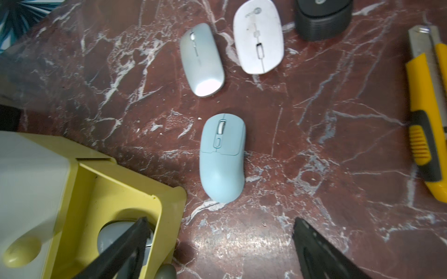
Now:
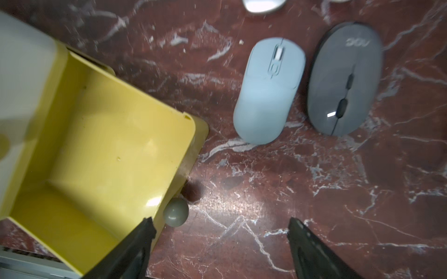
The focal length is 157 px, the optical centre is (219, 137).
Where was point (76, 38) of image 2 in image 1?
[91, 140]
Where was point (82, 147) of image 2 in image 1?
[98, 225]
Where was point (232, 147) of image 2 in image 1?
[207, 207]
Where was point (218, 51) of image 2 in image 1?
[184, 129]
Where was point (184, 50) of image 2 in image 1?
[160, 133]
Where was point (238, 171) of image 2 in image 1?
[216, 229]
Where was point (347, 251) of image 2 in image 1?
out of view
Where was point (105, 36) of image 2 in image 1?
[109, 134]
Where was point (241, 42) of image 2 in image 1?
[199, 118]
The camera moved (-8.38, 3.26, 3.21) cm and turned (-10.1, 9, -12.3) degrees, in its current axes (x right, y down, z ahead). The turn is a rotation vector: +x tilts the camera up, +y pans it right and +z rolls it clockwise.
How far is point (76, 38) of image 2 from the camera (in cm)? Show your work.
Match in image 1: (91, 140)
Lens distortion: small, but non-square pixels can throw off triangulation
Depth ≈ 24.0 cm
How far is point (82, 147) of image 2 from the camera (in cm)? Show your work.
Match in image 1: (98, 225)
Lens distortion: small, but non-square pixels can throw off triangulation
Depth ≈ 23.2 cm
